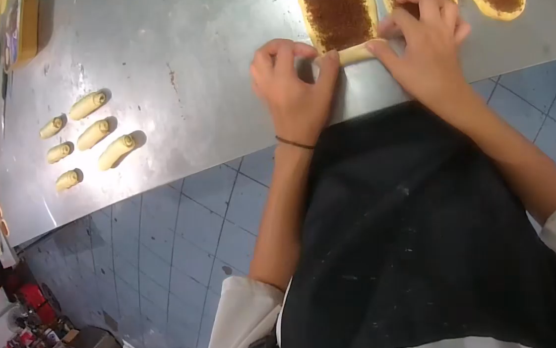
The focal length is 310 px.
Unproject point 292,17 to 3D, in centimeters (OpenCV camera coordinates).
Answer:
(1.1, -19.9, 35.7)

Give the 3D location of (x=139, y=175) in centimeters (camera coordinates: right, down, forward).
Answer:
(-26.0, 0.6, 52.9)

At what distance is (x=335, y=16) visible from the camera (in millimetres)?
333

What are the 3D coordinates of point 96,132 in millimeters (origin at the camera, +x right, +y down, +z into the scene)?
(-364, -70, 519)

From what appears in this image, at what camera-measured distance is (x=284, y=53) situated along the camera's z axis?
1.071 ft

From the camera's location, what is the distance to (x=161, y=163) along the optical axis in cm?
49.9

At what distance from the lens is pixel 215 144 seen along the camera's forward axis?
1.477 feet

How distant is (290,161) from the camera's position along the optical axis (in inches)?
13.77

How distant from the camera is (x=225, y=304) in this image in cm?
32.0

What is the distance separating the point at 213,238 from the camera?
1722mm

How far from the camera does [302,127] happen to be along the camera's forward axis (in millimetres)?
333

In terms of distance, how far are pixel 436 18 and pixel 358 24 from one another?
0.100m

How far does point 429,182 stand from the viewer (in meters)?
0.276
